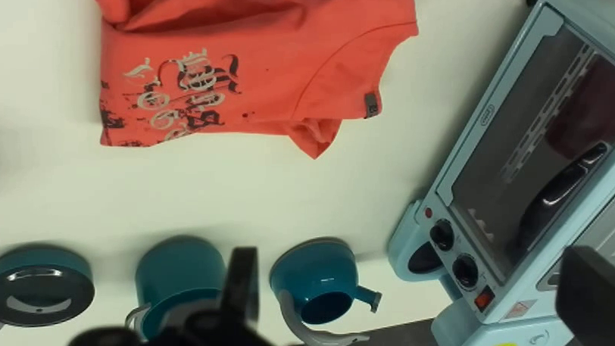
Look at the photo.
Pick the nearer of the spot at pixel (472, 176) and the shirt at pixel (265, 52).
shirt at pixel (265, 52)
